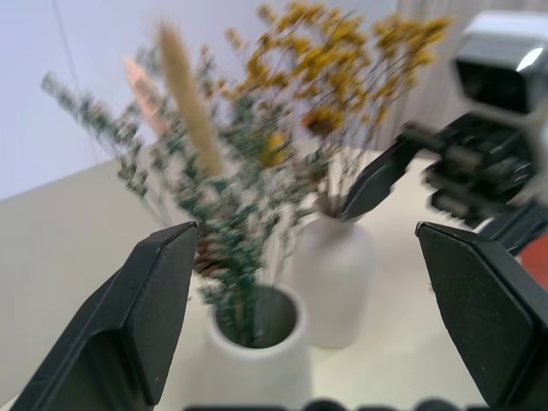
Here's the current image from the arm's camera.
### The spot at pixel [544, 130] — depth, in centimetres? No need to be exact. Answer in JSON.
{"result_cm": 18}

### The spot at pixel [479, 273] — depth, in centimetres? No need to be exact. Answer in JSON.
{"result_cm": 7}

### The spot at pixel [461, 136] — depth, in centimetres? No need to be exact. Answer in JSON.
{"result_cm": 19}

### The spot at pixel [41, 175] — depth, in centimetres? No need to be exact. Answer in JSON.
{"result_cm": 60}

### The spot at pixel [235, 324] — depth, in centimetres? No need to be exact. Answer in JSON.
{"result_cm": 20}

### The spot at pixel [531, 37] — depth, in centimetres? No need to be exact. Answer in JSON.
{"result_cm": 15}

